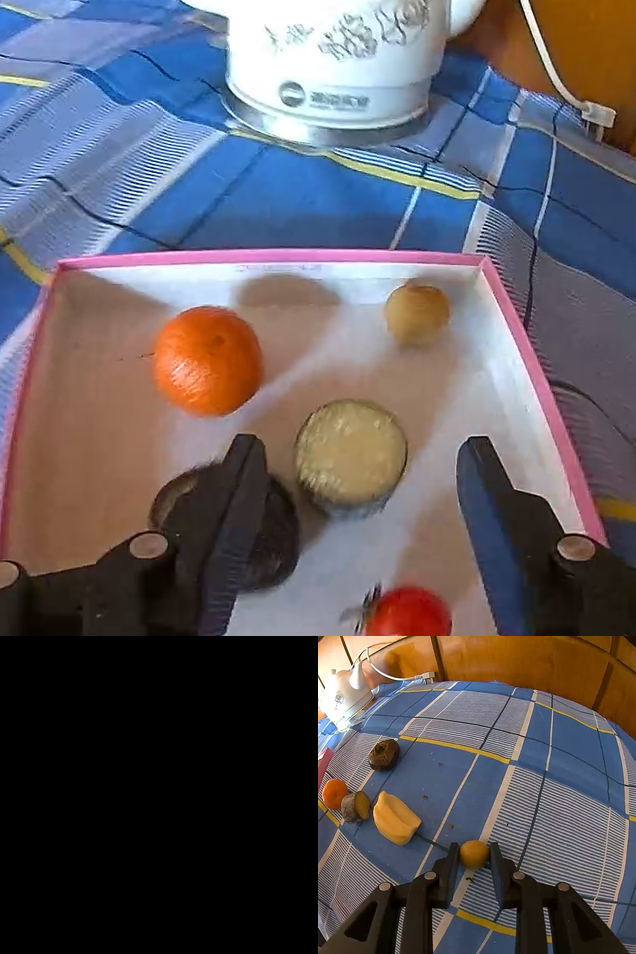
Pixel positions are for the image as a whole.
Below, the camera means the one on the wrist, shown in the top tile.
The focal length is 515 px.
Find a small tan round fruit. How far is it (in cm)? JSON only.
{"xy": [416, 316], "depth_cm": 20.8}
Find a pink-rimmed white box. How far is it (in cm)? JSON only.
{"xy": [272, 257], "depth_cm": 20.7}
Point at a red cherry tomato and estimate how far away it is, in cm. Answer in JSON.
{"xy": [408, 623], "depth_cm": 12.7}
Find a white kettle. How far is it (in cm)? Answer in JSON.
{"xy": [339, 6], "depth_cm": 25.3}
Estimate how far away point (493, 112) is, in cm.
40.4
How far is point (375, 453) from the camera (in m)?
0.16
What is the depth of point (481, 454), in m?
0.10
